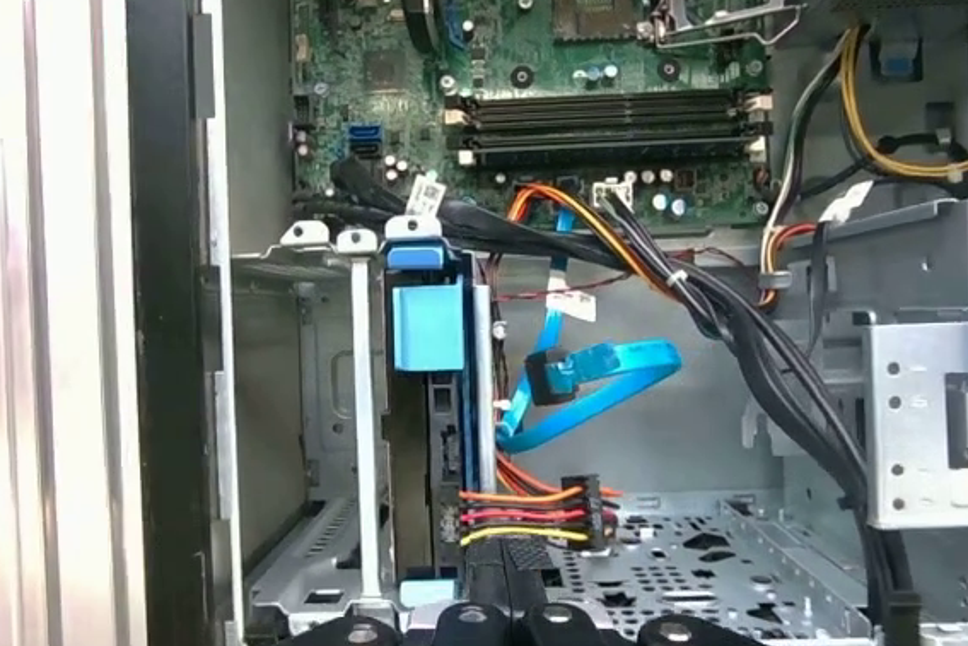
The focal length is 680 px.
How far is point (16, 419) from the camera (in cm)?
38.2
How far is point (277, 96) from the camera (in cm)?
32.6
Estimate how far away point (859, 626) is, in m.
0.21
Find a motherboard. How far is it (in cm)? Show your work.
Position in the image: (475, 50)
Opposite edges: (294, 62), (767, 62)
Apparent span = 767 - 294 = 473 px
Real span ≈ 24.2 cm
Distance from the camera = focal length * real span / apparent span = 680 * 24.2 / 473 = 34.8 cm
